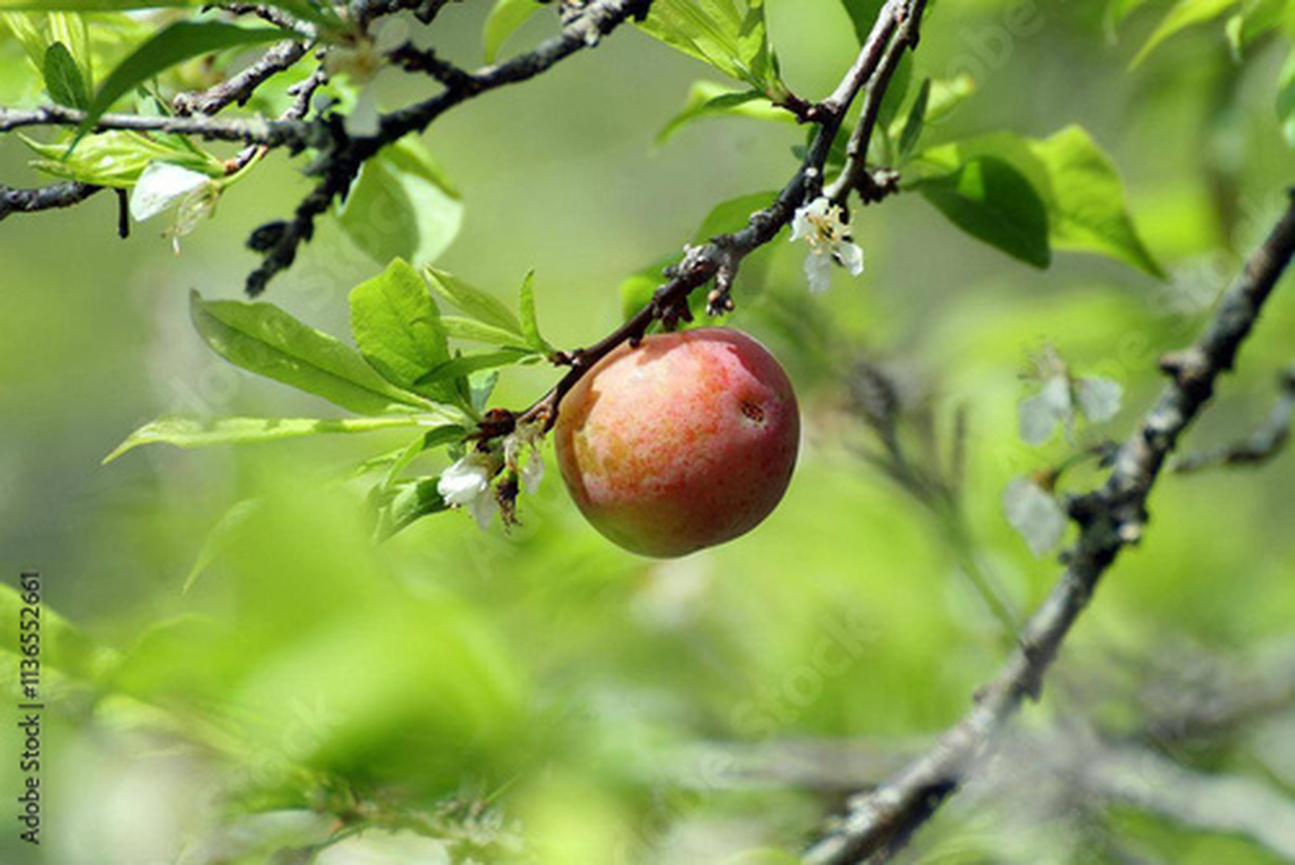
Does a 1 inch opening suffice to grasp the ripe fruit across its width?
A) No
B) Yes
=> A) No
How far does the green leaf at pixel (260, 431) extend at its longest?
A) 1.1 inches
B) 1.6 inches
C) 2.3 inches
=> C) 2.3 inches
